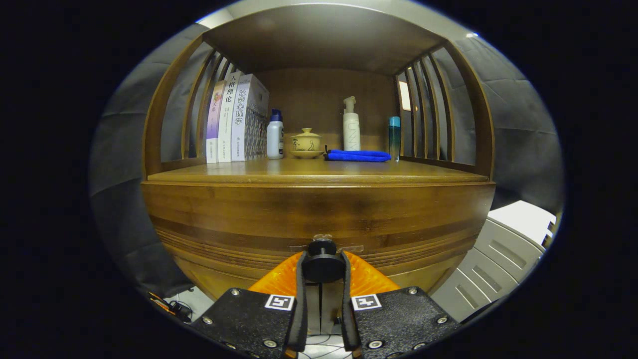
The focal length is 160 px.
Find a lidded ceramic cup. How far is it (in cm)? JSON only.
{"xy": [305, 142], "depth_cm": 35.8}
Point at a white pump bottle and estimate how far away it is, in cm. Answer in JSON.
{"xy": [351, 127], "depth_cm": 38.7}
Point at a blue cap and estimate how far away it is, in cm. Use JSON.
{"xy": [276, 115], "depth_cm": 34.3}
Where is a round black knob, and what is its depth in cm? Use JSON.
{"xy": [323, 262], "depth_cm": 12.0}
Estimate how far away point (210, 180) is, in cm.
15.0
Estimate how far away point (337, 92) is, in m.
0.436
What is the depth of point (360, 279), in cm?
9.2
